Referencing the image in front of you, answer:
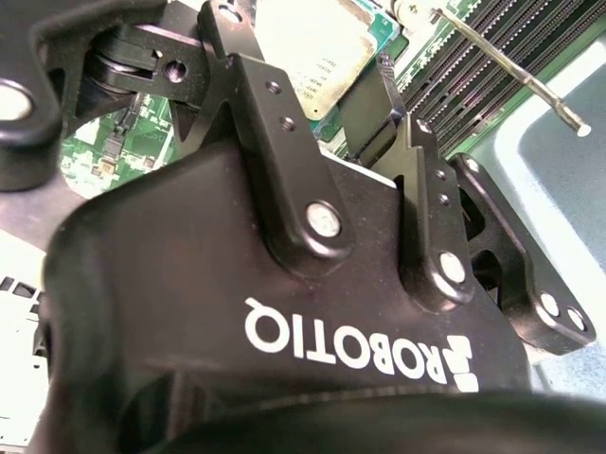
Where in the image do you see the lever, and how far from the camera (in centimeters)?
(512, 71), 9.4 centimeters

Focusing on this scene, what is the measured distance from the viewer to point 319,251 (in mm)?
69

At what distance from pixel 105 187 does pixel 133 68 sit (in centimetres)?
9.2

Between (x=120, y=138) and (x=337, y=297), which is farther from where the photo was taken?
(x=120, y=138)

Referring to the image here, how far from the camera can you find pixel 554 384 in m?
0.11

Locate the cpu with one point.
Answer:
[323, 46]

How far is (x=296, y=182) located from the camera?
7.6cm

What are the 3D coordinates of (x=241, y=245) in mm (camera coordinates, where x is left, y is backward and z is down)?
(11, -72, 4)

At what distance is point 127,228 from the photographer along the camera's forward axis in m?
0.06

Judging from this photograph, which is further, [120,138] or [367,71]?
[120,138]

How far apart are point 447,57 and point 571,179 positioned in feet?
0.21

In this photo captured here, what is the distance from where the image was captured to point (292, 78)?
0.14m

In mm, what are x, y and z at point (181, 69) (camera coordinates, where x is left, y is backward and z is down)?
(38, -120, -50)

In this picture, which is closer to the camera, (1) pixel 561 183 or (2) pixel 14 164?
(2) pixel 14 164

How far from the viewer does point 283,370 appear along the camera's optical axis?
61 millimetres

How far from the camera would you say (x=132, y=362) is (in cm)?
5.2

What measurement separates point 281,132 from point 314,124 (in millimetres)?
79

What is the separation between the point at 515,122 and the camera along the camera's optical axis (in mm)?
160

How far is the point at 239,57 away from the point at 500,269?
0.327 ft
